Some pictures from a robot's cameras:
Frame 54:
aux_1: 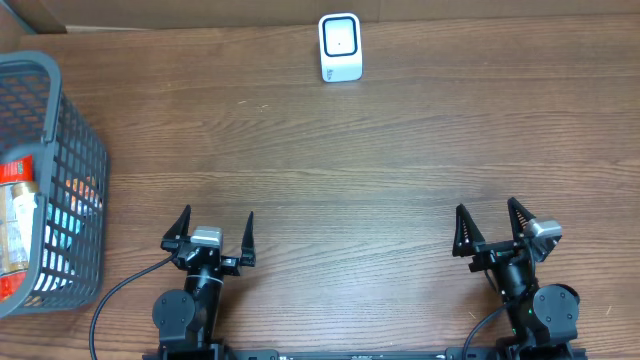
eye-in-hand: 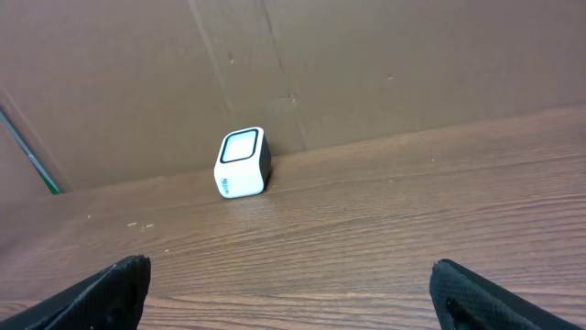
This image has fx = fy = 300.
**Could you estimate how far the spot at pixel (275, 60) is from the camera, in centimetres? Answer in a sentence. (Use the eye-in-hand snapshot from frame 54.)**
The spot at pixel (275, 60) sits about 60.2 cm away.

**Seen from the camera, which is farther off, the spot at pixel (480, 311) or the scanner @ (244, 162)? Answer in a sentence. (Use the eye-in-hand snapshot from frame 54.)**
The scanner @ (244, 162) sits farther back.

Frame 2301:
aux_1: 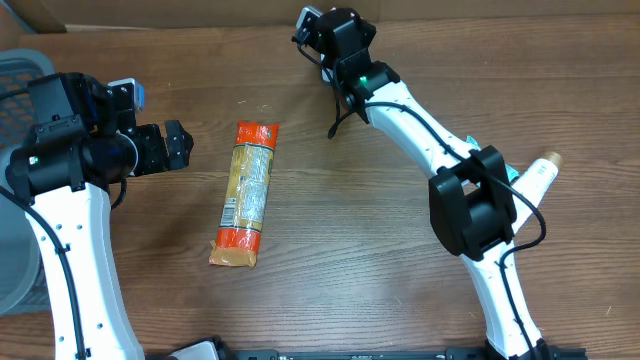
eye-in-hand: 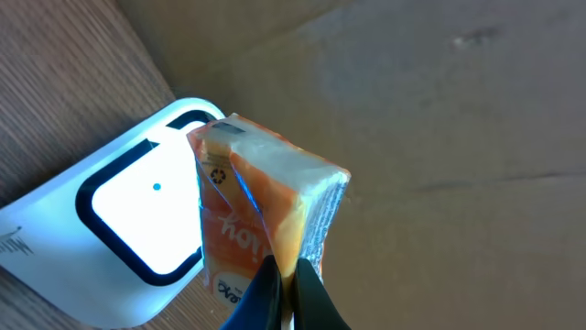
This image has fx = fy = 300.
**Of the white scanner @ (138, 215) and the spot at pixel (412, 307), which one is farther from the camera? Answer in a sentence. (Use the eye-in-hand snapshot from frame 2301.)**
It would be the spot at pixel (412, 307).

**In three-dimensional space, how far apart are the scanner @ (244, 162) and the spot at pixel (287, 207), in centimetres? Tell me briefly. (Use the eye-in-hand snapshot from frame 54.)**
Straight line: 12.3 cm.

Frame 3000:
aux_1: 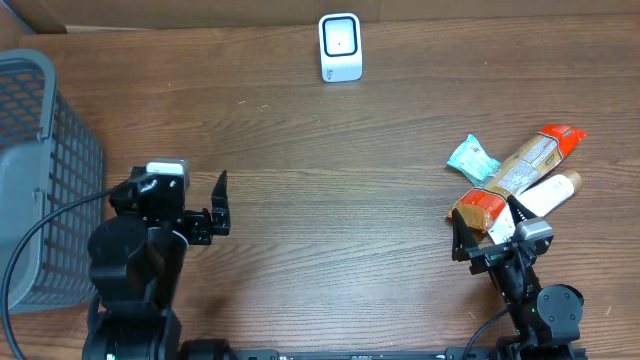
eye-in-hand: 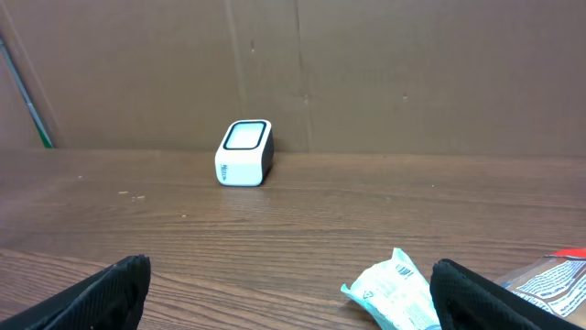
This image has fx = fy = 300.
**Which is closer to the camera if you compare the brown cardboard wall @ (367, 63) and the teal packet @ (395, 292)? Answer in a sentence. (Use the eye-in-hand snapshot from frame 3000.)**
The teal packet sits closer.

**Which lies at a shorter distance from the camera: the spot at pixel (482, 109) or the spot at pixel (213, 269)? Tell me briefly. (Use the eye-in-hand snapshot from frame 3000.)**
Going with the spot at pixel (213, 269).

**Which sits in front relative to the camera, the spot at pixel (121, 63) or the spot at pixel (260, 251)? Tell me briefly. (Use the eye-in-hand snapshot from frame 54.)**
Going with the spot at pixel (260, 251).

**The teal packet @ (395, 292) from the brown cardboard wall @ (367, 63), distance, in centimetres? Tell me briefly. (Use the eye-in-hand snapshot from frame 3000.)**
Best guess: 43.2 cm.

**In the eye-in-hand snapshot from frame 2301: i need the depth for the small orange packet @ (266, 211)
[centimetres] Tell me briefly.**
Roughly 8.5 cm.

